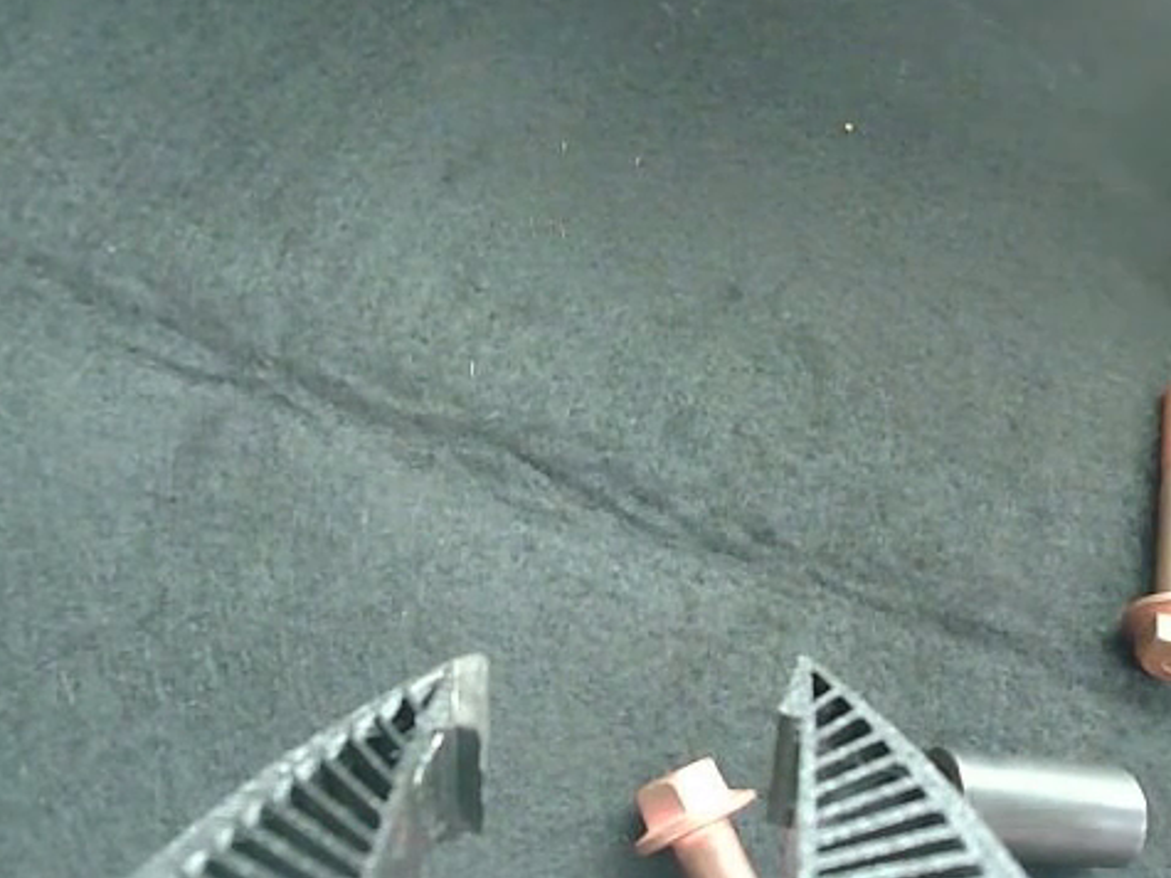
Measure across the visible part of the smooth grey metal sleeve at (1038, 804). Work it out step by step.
Physical size: about 1.6 cm
Opposite edges: (1032, 860), (1043, 762)
Size in pixels = sqrt((1043 - 1032)^2 + (860 - 762)^2) = 99 px
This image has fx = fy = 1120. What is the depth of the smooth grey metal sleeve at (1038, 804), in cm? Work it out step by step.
Depth = focal length * physical size / size in pixels = 1120 * 1.6 / 99 = 18.1 cm
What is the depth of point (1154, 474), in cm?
24.5
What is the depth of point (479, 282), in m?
0.230
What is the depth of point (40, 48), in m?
0.232
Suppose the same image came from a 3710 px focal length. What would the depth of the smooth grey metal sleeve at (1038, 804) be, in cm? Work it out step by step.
Depth = focal length * physical size / size in pixels = 3710 * 1.6 / 99 = 60.0 cm
